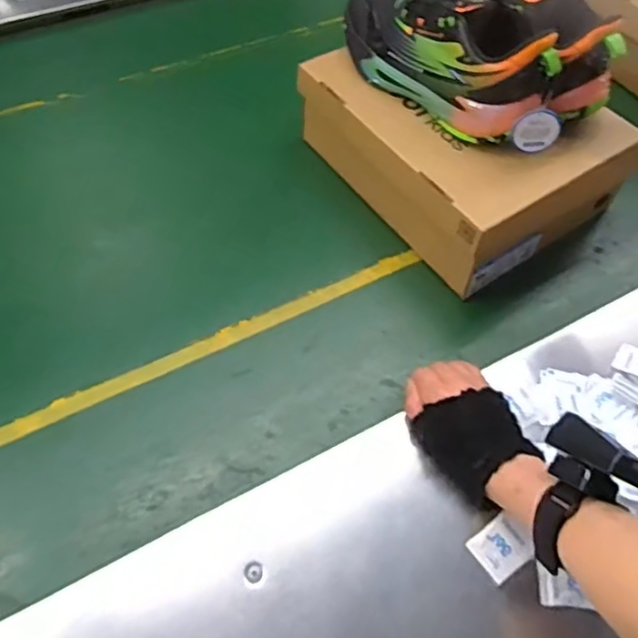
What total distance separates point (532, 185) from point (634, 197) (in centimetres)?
27.6

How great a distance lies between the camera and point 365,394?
0.637 meters

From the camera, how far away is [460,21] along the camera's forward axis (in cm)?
58.7

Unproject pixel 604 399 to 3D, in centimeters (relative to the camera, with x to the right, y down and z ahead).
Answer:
(25.8, 6.5, 59.4)

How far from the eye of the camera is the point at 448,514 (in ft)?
1.793

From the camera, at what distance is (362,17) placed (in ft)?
2.251

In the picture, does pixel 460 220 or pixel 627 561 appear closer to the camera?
pixel 627 561

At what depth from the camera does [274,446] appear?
0.613m

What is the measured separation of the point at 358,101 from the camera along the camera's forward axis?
0.684 meters

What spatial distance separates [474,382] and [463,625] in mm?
178

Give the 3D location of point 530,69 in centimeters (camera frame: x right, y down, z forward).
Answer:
(21.0, -24.8, 59.1)

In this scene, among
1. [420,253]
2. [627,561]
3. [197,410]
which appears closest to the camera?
[627,561]

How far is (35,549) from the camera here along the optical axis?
1.864ft

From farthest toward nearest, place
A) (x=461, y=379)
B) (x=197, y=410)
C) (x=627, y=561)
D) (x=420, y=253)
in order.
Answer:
1. (x=420, y=253)
2. (x=197, y=410)
3. (x=461, y=379)
4. (x=627, y=561)

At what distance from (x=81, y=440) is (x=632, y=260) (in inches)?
23.95

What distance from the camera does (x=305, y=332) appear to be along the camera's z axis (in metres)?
0.670

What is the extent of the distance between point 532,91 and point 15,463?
23.45 inches

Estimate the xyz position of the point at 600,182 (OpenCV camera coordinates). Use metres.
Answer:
(0.304, -0.151, 0.667)

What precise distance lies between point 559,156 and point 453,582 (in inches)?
16.12

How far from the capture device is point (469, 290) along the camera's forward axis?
2.250ft

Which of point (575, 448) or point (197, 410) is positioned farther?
point (197, 410)

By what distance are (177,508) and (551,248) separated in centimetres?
49.4

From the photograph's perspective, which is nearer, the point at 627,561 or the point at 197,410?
the point at 627,561
